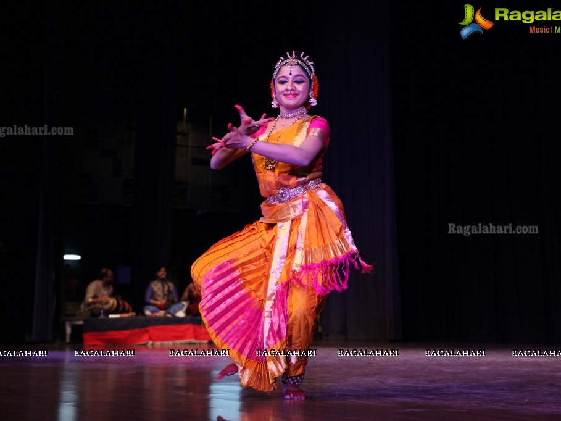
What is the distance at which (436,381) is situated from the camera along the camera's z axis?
3751 millimetres

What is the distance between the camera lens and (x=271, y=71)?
1055 centimetres

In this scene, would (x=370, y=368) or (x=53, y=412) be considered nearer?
(x=53, y=412)

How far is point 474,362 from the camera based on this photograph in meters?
5.43

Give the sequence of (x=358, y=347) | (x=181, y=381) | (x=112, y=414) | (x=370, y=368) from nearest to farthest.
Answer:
1. (x=112, y=414)
2. (x=181, y=381)
3. (x=370, y=368)
4. (x=358, y=347)

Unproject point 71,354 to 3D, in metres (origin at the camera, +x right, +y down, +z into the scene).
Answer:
(-1.89, 1.31, 6.56)

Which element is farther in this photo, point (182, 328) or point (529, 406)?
point (182, 328)

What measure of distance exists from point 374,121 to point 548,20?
2.46m

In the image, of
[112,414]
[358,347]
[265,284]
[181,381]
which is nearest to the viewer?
[112,414]

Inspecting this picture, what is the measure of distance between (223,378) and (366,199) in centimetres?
587

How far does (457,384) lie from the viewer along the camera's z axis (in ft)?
11.8

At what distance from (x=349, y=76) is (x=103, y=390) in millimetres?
7121

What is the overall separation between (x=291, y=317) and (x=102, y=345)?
19.3 ft

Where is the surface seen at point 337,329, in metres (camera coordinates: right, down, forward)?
(0.78, 1.62, 9.72)

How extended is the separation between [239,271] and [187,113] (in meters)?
8.93

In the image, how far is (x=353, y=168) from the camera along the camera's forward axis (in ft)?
31.7

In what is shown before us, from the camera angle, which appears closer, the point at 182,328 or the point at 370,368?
the point at 370,368

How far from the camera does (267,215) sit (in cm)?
326

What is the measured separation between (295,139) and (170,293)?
21.8ft

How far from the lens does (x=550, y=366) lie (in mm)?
4937

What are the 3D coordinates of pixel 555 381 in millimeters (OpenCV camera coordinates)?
(1457, 905, 3788)

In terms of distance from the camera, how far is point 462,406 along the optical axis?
2654 millimetres

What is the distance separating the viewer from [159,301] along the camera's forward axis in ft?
30.7
